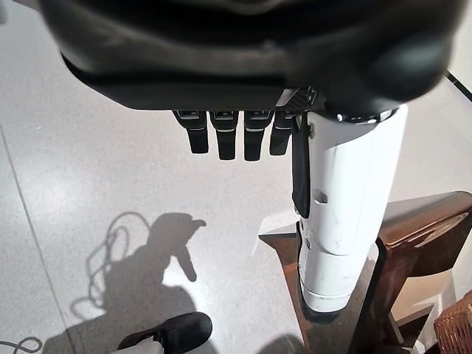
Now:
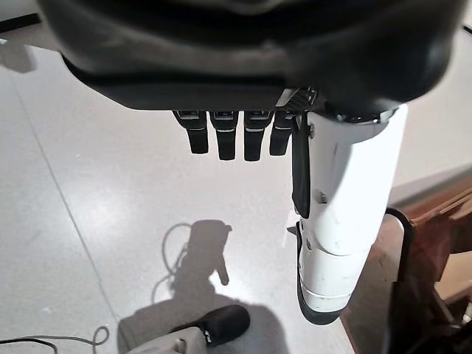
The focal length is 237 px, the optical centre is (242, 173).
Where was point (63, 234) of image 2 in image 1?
[8, 215]
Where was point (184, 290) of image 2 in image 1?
[144, 293]
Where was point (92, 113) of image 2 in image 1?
[63, 84]
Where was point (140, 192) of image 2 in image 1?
[107, 179]
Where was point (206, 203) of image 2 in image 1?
[180, 199]
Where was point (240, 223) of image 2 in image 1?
[212, 225]
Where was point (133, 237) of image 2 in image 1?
[92, 227]
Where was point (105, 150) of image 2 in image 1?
[73, 127]
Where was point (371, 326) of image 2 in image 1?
[329, 341]
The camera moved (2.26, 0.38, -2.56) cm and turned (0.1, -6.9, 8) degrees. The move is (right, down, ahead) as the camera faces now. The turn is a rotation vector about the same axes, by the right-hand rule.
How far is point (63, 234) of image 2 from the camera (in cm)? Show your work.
Match in image 1: (8, 215)
Lens distortion: small
Without the rotation = (8, 215) rotated by (-0.1, 6.9, -8) degrees = (65, 238)
Parallax in y = 238 - 234 = 4 px, too small to triangulate
Estimated depth ~ 57.9 cm
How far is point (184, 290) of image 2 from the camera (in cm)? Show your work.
Match in image 1: (144, 293)
Lens distortion: small
Without the rotation = (144, 293) rotated by (-0.1, 6.9, -8) degrees = (193, 299)
Parallax in x = 193 - 184 = 9 px, too small to triangulate
Estimated depth ~ 55.0 cm
